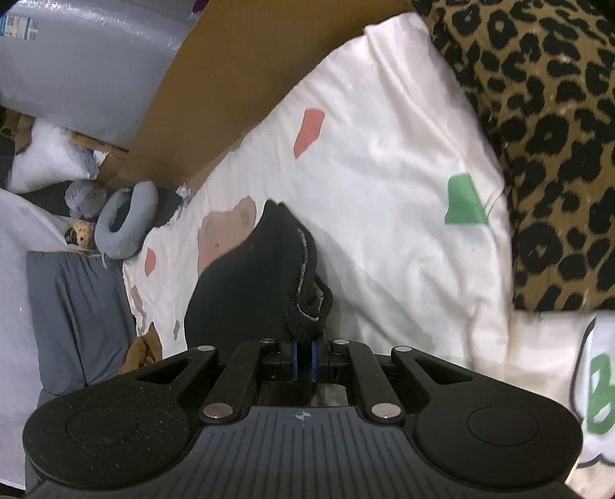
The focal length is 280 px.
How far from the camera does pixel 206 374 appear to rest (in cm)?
7.5

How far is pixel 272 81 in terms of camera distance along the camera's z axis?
1.352ft

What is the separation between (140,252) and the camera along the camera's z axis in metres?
0.75

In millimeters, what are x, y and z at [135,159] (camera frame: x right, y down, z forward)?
(-486, -285, 683)

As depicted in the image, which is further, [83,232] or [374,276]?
[83,232]

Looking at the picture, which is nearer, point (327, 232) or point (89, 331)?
point (327, 232)

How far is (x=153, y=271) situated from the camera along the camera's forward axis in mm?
674

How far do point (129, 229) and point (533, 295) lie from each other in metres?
0.87

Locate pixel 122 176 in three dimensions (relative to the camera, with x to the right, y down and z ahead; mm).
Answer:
(-580, -261, 745)

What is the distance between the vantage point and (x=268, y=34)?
0.31m

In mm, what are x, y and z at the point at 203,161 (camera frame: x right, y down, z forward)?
(-272, -262, 704)

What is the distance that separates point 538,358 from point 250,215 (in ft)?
1.24

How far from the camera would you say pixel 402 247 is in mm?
203

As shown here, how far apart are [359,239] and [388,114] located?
0.414 feet

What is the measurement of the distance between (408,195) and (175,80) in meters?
0.47

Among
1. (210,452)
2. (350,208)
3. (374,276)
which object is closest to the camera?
(210,452)

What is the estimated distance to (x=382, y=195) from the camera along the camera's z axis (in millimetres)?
233

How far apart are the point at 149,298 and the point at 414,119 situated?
0.74m

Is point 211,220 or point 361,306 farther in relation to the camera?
point 211,220

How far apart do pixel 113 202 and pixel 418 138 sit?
3.172ft

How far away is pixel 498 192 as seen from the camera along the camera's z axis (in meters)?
0.15

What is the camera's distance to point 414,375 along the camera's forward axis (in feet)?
0.23

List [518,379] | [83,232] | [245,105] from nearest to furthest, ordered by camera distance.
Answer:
[518,379] < [245,105] < [83,232]
